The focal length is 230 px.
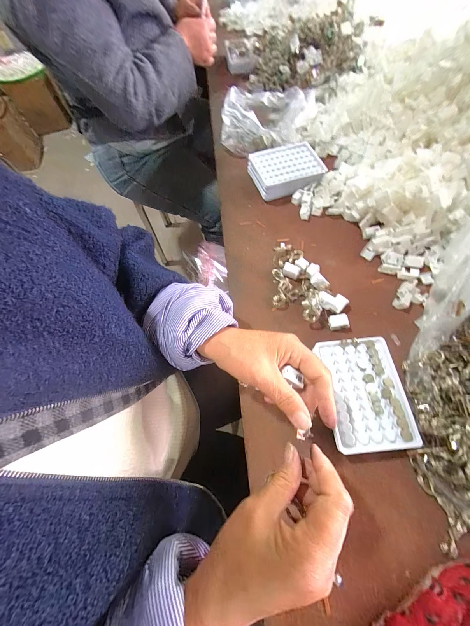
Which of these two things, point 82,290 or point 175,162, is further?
point 175,162

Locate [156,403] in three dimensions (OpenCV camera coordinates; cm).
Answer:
(-11.1, 12.8, 32.5)

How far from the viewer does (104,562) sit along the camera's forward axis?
0.570ft

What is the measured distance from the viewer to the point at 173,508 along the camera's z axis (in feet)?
0.83

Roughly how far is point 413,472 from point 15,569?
1.229ft

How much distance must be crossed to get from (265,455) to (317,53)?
86.6 centimetres

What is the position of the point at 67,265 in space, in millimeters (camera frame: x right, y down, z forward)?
(-143, -41, 195)

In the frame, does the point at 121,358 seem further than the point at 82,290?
Yes

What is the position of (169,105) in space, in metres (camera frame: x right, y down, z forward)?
(-0.171, -0.537, 0.592)

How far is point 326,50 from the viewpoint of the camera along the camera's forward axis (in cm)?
55.0

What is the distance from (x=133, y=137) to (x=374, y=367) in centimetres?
86.1

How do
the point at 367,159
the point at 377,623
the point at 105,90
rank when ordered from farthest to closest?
the point at 105,90 → the point at 367,159 → the point at 377,623

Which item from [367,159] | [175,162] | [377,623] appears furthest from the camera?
[175,162]

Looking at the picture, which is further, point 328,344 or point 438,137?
point 438,137

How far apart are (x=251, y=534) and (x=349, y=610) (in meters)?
0.18

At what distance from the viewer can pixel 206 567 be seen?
17.8 centimetres

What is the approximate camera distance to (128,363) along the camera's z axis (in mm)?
236

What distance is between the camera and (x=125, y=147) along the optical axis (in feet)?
2.30

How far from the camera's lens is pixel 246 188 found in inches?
19.16

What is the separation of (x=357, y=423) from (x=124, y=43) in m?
0.86

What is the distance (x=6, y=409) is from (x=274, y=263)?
1.200ft

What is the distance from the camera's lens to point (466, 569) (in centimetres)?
23.3

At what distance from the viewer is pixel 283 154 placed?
0.48 metres
